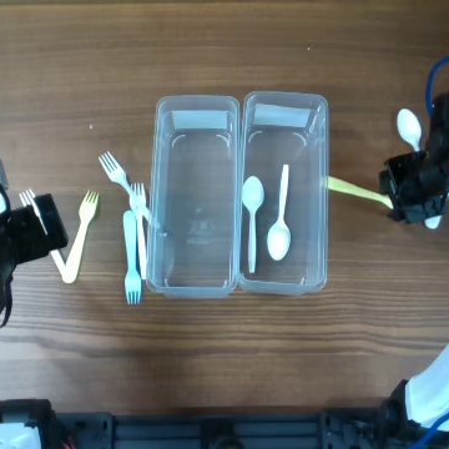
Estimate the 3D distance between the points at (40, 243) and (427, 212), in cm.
55.5
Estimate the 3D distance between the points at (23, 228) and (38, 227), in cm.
1.7
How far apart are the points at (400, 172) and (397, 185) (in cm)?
2.1
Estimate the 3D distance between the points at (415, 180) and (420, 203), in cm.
5.2
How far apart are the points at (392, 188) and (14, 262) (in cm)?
55.7
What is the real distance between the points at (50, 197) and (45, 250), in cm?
6.2
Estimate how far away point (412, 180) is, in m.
0.815
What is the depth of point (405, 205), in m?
0.842
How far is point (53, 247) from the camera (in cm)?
69.1
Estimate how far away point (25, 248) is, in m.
0.668
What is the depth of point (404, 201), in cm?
84.3
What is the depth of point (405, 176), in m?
0.836
